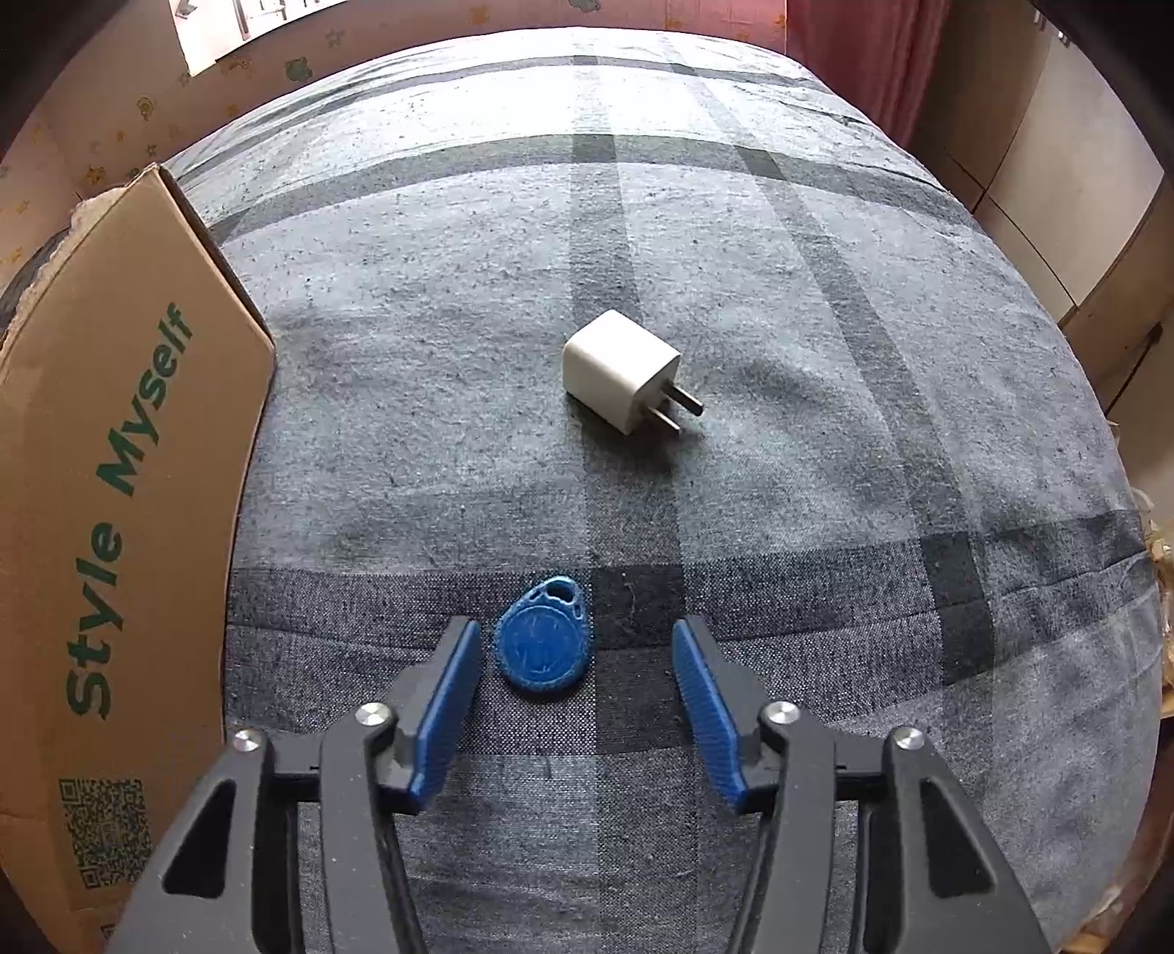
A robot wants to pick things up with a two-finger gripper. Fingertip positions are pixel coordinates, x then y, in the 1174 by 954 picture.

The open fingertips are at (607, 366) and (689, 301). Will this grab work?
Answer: No

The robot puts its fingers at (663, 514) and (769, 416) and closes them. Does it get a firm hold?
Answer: No

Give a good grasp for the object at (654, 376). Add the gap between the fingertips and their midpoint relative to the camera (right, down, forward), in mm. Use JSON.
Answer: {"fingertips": [[586, 431], [679, 348]], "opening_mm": 48, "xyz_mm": [19, -41, 145]}

